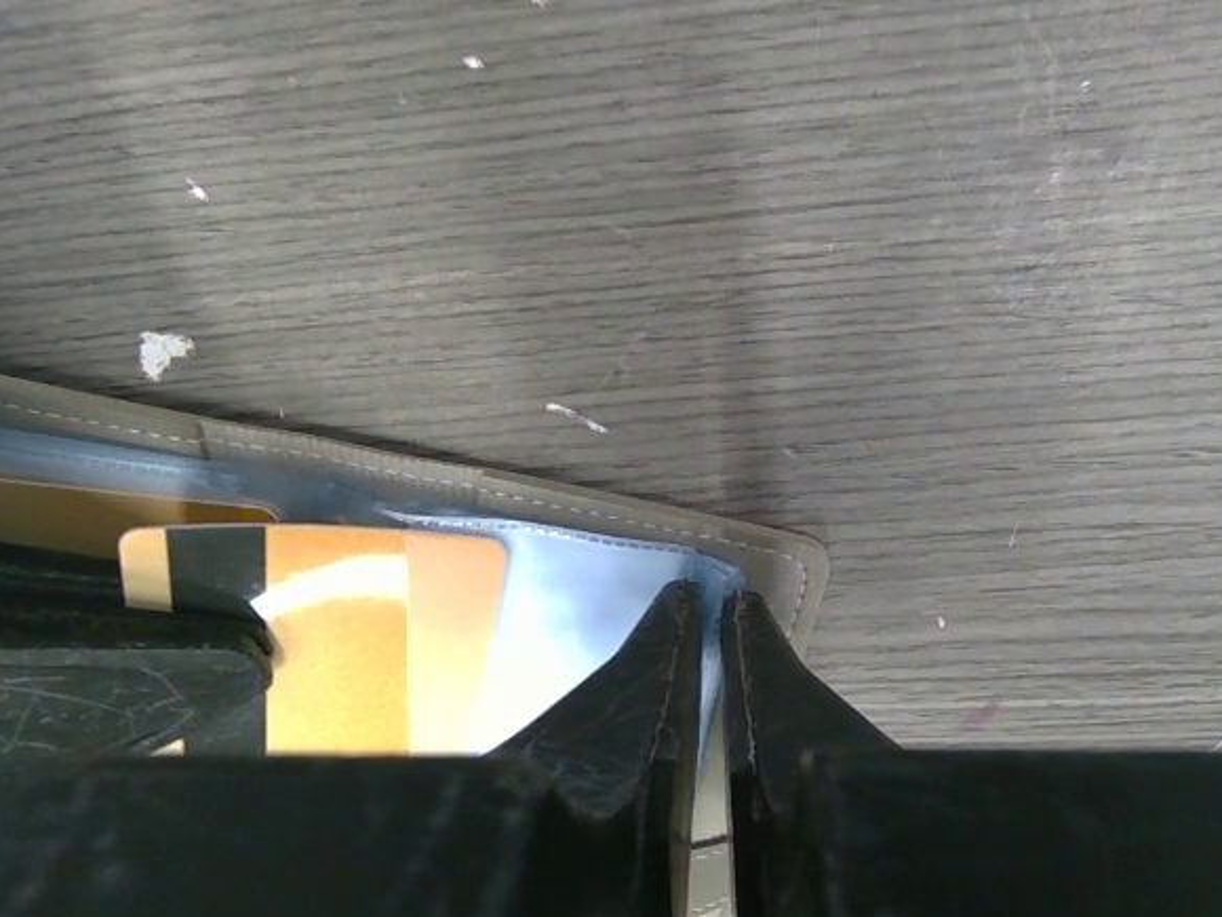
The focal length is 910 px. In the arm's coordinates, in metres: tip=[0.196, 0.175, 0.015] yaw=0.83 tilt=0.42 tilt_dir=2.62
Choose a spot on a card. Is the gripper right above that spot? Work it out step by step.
Card: pixel (371, 599)
Going straight down, the gripper lands at: (713, 588)
Offset right in the picture ≈ -0.055 m
Offset up in the picture ≈ 0.001 m
Picture right, in the arm's axes = (cos(yaw), sin(yaw)) = (cos(0.83), sin(0.83)) = (0.675, 0.738)
Picture up, in the arm's axes = (-sin(yaw), cos(yaw)) = (-0.738, 0.675)
Move = offset right × picture right + offset up × picture up = -0.055 × (0.675, 0.738) + 0.001 × (-0.738, 0.675) = (-0.038, -0.040) m
Target = tip + move = (0.196, 0.175) + (-0.038, -0.040) = (0.158, 0.135) m
Length of the move = √((-0.038)² + (-0.040)²) = 0.055 m
Lined up (within 0.02 m)? 0.055 ≥ 0.02, so no
